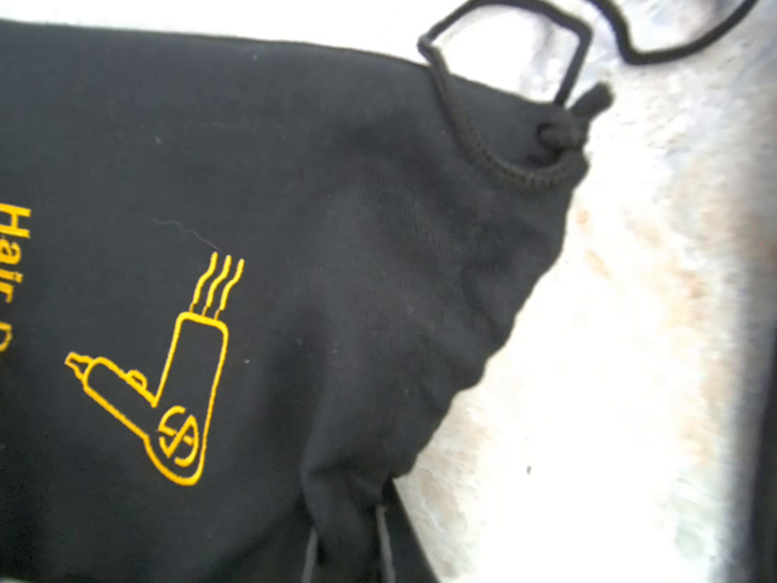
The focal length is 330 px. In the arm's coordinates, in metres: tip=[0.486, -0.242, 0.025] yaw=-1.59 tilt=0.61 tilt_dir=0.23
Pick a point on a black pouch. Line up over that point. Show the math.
Black pouch: at (292, 177)
Going straight down, the gripper lands at: (349, 481)
Error right in the picture ≈ -0.017 m
Error up in the picture ≈ 0.086 m
Picture right, in the arm's axes = (cos(yaw), sin(yaw)) = (cos(-1.59), sin(-1.59)) = (-0.019, -1.000)
Picture up, in the arm's axes = (-sin(yaw), cos(yaw)) = (1.000, -0.019)
Move = error right × picture right + error up × picture up = -0.017 × (-0.019, -1.000) + 0.086 × (1.000, -0.019) = (0.086, 0.015) m
Target = tip + move = (0.486, -0.242) + (0.086, 0.015) = (0.572, -0.227) m
Distance to move = √(0.086² + 0.015²) = 0.087 m
Already lined up (within 0.02 m)? 0.087 ≥ 0.02, so no
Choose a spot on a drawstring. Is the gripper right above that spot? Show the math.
Drawstring: at (468, 146)
Going straight down, the gripper lands at: (349, 481)
Error right in the picture ≈ 0.035 m
Error up in the picture ≈ 0.087 m
Picture right, in the arm's axes = (cos(yaw), sin(yaw)) = (cos(-1.59), sin(-1.59)) = (-0.019, -1.000)
Picture up, in the arm's axes = (-sin(yaw), cos(yaw)) = (1.000, -0.019)
Move = error right × picture right + error up × picture up = 0.035 × (-0.019, -1.000) + 0.087 × (1.000, -0.019) = (0.086, -0.037) m
Target = tip + move = (0.486, -0.242) + (0.086, -0.037) = (0.572, -0.279) m
Distance to move = √(0.086² + (-0.037)²) = 0.094 m
Lined up (within 0.02 m)? 0.094 ≥ 0.02, so no
